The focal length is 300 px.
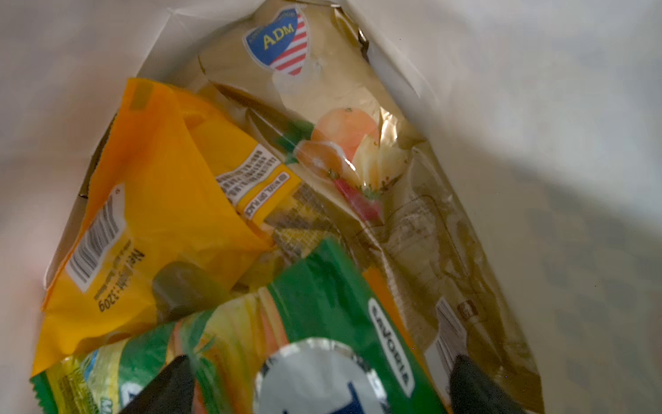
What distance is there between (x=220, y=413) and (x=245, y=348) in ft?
0.059

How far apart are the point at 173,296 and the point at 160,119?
6.0 centimetres

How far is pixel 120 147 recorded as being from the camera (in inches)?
4.39

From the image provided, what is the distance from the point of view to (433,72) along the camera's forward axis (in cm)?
13.2

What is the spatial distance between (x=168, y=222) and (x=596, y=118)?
134 millimetres

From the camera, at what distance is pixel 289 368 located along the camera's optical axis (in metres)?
0.070

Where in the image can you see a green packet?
(312, 307)

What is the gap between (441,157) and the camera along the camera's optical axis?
0.544ft

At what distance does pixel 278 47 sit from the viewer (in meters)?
0.136

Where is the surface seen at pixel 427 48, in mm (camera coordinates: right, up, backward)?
(39, 61, -123)

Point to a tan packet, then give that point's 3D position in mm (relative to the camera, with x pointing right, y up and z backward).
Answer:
(336, 75), at (2, 59, -142)

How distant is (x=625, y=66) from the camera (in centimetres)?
7.2

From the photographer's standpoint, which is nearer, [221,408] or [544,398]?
[221,408]

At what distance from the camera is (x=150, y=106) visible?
0.355 feet

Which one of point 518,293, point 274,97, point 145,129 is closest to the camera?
point 145,129

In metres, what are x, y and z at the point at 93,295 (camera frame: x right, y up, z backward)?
(-0.091, -0.032, -0.111)

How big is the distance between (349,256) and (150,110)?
3.56 inches

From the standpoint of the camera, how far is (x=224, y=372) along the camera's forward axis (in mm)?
78

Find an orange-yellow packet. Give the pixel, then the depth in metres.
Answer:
(154, 209), 0.102 metres

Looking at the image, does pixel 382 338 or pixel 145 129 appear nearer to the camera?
pixel 382 338
